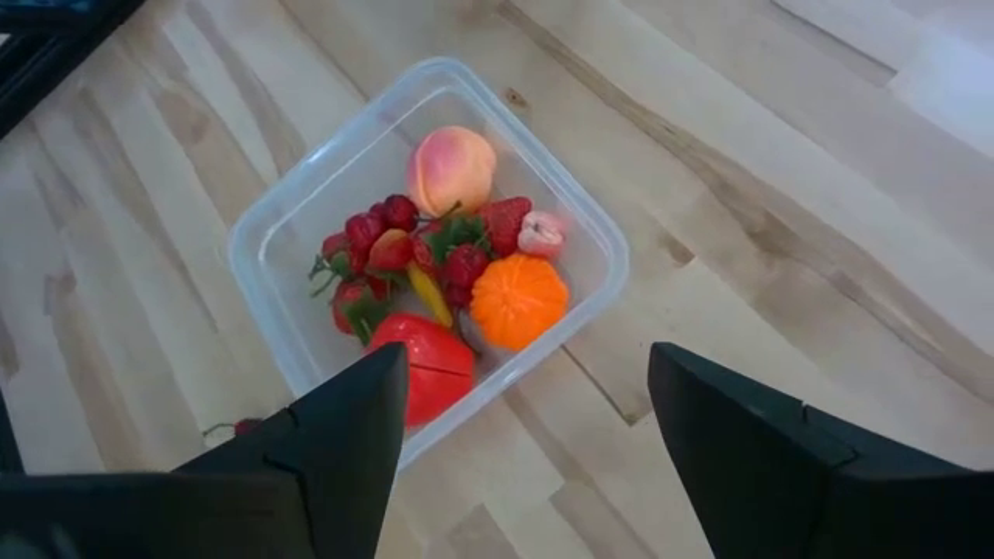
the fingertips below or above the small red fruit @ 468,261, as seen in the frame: below
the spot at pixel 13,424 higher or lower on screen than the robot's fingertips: lower
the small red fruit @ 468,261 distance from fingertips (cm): 16.6
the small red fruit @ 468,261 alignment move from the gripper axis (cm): left 2.5 / down 3.1
